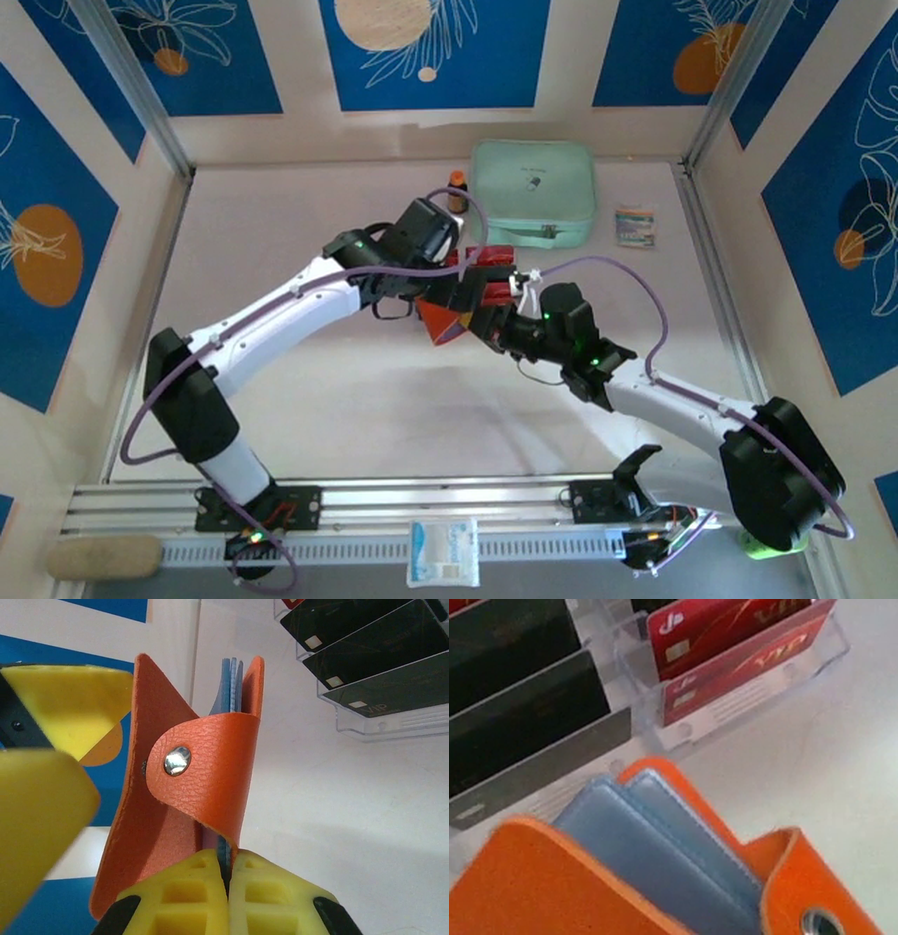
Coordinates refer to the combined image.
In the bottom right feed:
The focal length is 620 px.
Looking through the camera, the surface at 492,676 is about 221 millimetres away.
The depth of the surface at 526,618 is 209 millimetres.
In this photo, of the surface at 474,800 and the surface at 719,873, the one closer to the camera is the surface at 719,873.
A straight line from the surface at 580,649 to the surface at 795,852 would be 127 millimetres long.
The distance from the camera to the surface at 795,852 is 122 millimetres.
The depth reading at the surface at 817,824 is 304 millimetres.
